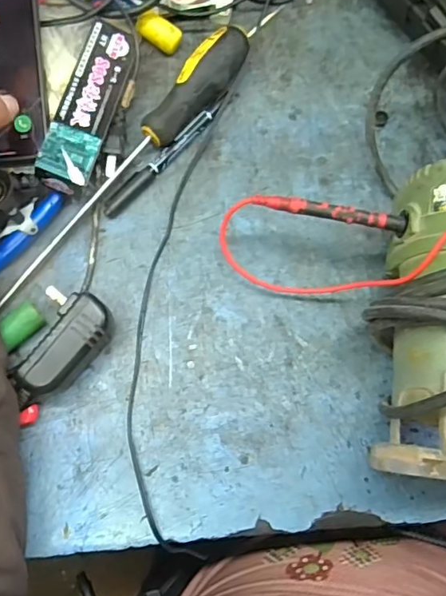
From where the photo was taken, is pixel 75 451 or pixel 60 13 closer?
pixel 75 451

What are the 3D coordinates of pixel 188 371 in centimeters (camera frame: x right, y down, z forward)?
(-2.4, 5.1, 35.7)

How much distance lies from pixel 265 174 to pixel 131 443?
8.68 inches

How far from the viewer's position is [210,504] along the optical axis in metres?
0.336

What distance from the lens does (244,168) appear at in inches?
15.70

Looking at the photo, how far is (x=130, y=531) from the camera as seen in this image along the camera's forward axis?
12.98 inches

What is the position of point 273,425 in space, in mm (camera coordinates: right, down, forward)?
(33, 86, 350)

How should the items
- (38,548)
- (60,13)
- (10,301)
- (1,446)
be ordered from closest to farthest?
(1,446)
(38,548)
(10,301)
(60,13)

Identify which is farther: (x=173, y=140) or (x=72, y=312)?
(x=173, y=140)

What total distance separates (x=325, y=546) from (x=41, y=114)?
0.386 meters

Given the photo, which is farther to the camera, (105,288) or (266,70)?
(266,70)

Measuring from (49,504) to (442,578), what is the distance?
0.915 ft

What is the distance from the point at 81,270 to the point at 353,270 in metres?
0.198

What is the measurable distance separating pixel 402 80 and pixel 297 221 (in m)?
0.150

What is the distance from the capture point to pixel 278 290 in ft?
1.227

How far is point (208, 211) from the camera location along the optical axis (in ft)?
1.277

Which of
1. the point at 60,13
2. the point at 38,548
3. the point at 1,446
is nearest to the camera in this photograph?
the point at 1,446

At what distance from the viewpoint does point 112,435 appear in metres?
0.344

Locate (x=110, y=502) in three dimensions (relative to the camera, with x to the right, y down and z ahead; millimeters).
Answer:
(-74, 134, 333)

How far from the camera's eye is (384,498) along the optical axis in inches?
13.34

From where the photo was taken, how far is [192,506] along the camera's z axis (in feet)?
1.098

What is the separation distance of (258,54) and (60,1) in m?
0.161

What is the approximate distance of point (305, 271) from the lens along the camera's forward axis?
38.0cm
